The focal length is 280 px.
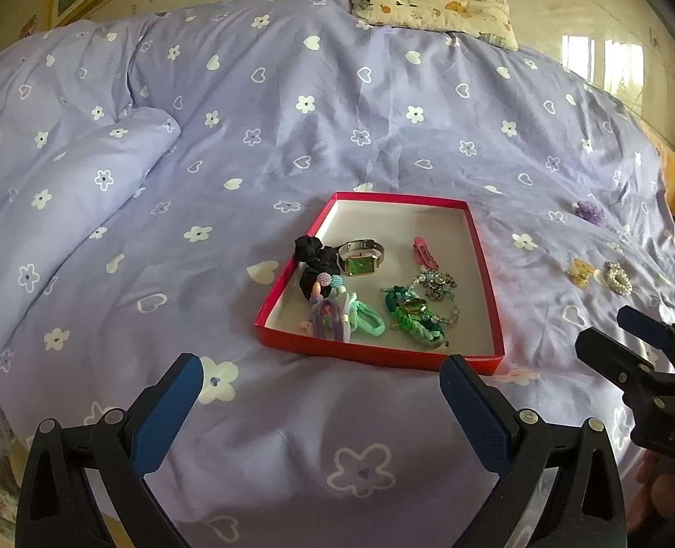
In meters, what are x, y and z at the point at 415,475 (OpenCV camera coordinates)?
(0.049, 0.120, 0.134)

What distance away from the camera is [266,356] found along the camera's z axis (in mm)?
228

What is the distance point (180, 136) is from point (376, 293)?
0.646 meters

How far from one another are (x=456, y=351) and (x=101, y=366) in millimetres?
339

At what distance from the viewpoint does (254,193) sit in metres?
0.466

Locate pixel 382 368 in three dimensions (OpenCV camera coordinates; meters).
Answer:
(0.035, 0.072, 0.208)

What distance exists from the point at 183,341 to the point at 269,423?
0.123 meters

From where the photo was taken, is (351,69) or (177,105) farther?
(177,105)

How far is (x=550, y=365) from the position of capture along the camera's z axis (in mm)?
194

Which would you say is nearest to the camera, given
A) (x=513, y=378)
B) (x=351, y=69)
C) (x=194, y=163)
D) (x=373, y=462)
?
(x=373, y=462)

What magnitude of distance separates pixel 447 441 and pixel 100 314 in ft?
1.216

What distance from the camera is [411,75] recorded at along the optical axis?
0.513 m

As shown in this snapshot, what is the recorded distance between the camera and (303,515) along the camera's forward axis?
0.412 feet

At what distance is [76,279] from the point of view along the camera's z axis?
292mm

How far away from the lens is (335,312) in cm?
24.3

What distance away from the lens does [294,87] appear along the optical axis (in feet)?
1.681

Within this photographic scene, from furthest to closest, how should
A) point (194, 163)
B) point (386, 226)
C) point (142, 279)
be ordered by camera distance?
point (194, 163) > point (386, 226) > point (142, 279)

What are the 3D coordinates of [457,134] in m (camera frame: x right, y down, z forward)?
(0.277, -0.317, 0.550)

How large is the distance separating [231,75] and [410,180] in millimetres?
476

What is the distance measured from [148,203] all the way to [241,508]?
21.22 inches

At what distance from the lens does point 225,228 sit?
38.9 cm

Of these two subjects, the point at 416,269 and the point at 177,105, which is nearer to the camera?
the point at 416,269

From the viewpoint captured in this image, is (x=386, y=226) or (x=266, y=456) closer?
(x=266, y=456)
